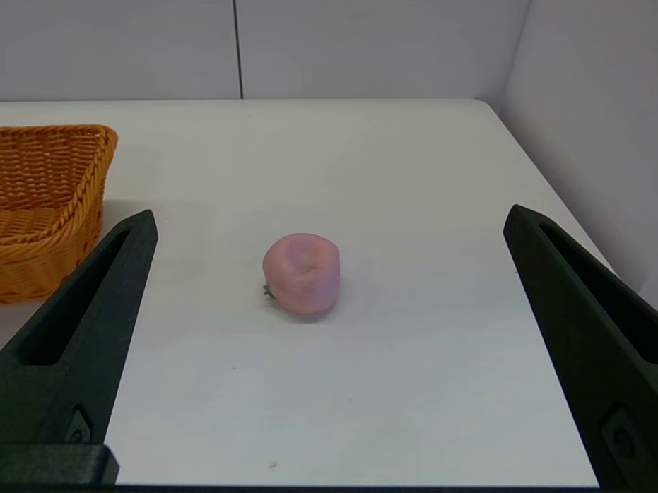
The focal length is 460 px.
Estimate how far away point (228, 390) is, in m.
0.318
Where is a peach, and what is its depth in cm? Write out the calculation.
Location: (301, 262)
Opposite edges: (301, 233), (301, 313)
Size in the image = 313 − 233 = 80 px
Actual size ≈ 6.3 cm
Distance from the camera = focal length × actual size / size in the image = 460 × 6.3 / 80 = 36.2 cm
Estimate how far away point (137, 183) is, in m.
0.535
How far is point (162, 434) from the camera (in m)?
0.295
